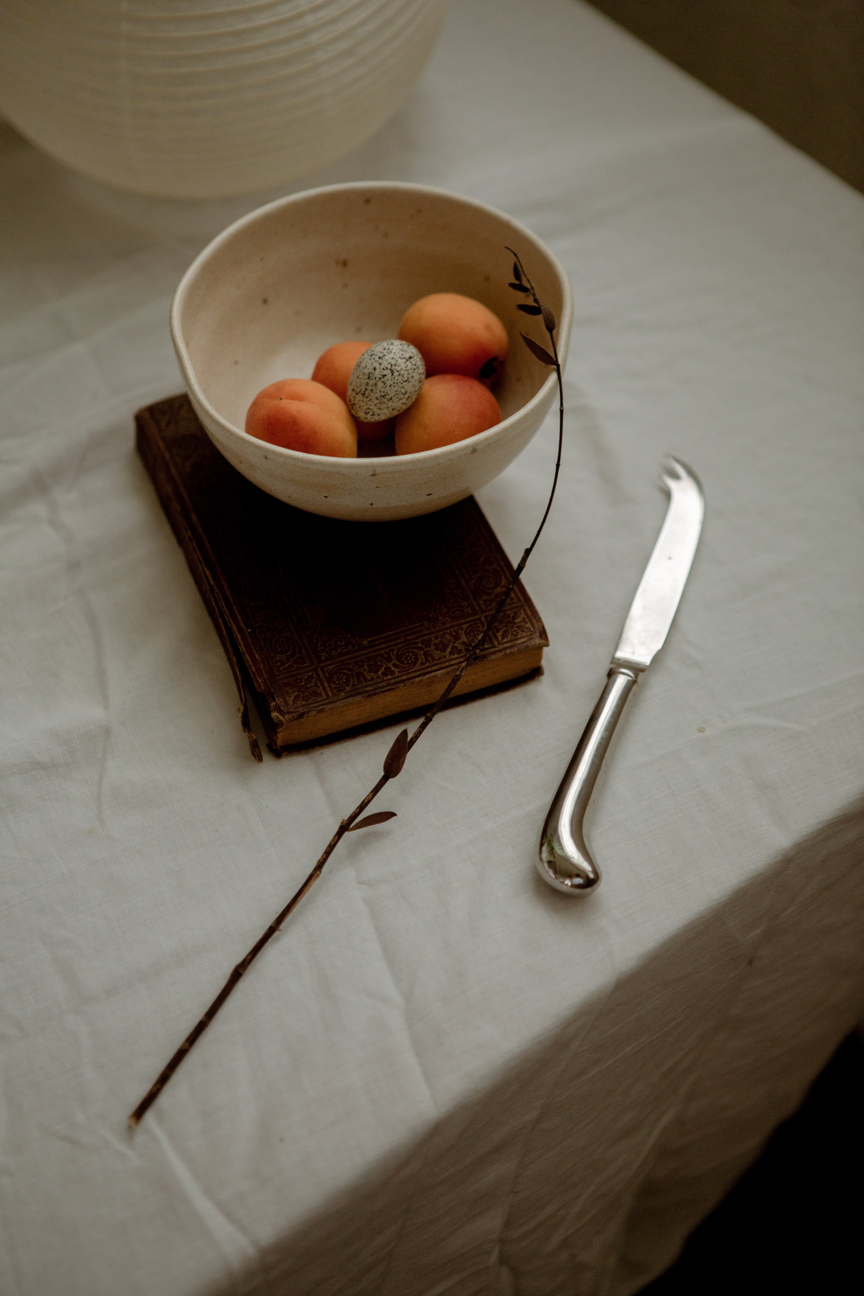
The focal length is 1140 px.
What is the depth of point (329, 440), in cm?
42.7
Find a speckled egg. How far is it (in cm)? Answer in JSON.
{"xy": [385, 381], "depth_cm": 42.5}
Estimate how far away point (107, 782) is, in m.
0.425
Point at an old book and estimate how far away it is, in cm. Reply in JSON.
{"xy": [334, 594], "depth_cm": 44.7}
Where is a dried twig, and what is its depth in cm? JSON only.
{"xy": [402, 740], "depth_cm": 40.2}
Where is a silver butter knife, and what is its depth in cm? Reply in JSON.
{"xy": [622, 681], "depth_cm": 44.8}
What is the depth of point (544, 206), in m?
0.607
